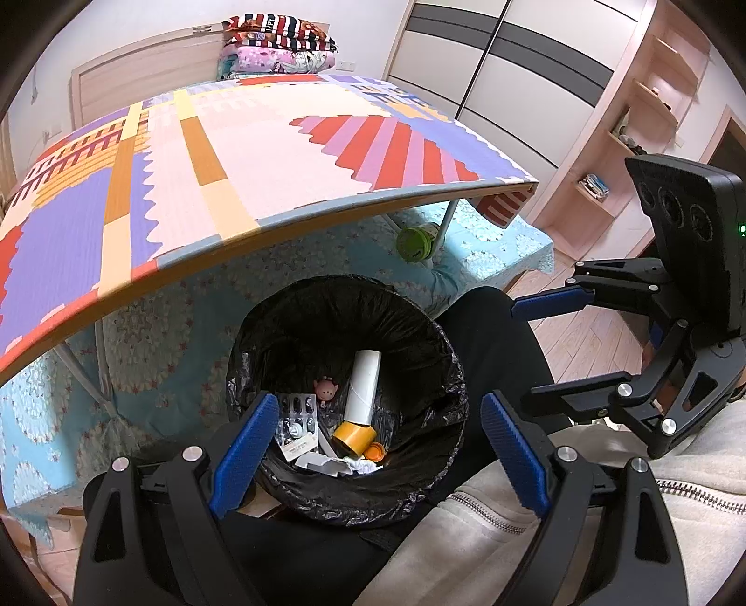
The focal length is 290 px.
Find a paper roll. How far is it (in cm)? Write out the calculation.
Location: (358, 411)
Endpoints: (356, 424), (369, 350)
Size in the image = sqrt((369 - 356)^2 + (424 - 350)^2) = 75 px
Actual size: about 10.1 cm
Distance from the camera = focal length * actual size / size in the image = 290 * 10.1 / 75 = 39.1 cm
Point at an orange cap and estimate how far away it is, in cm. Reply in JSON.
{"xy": [374, 453], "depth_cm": 37.9}
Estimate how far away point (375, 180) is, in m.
0.24
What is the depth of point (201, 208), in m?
0.17
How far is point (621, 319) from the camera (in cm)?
172.1
